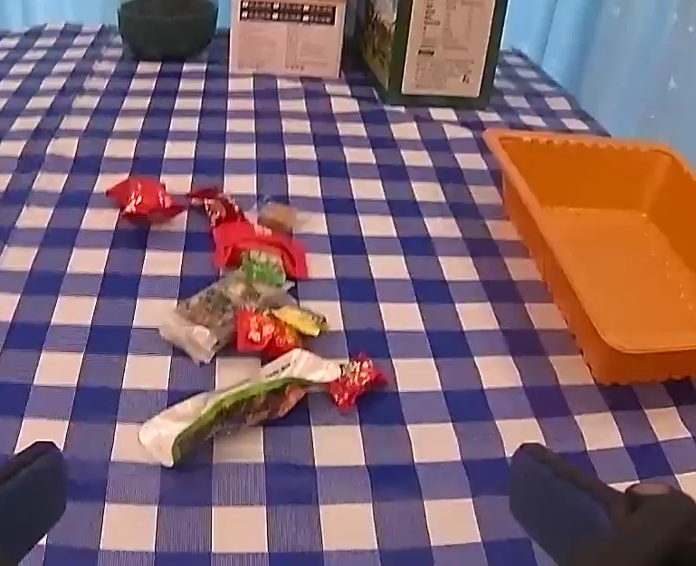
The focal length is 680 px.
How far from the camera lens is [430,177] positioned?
24.08 inches

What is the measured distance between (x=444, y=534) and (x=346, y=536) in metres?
0.051

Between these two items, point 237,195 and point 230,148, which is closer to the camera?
point 237,195

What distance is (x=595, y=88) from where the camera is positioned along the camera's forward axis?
3.397 feet

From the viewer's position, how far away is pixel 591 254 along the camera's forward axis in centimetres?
55.3

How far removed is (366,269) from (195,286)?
0.126 metres

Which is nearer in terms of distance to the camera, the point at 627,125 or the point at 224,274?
the point at 224,274

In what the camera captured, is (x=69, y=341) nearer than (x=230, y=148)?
Yes

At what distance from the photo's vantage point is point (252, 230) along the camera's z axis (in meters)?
0.481

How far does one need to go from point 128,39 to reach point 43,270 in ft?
1.378

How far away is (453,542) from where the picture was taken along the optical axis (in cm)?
32.8

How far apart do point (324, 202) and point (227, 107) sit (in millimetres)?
194

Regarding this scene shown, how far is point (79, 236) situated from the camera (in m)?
0.485

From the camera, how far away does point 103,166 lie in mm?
564

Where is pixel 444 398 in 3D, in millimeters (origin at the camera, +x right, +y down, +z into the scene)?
(60, 70, 408)

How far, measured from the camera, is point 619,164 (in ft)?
1.939

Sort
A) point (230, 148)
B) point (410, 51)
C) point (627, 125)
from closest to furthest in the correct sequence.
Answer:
point (230, 148), point (410, 51), point (627, 125)

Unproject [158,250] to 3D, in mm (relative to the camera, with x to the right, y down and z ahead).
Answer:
(-139, -24, 485)

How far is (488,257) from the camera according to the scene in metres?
0.529

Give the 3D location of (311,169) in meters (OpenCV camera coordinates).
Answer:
(-0.032, -0.100, 0.595)

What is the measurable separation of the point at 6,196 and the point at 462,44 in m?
0.483

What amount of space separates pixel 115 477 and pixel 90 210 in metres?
0.257

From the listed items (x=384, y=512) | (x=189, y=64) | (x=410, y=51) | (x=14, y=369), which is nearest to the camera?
(x=384, y=512)
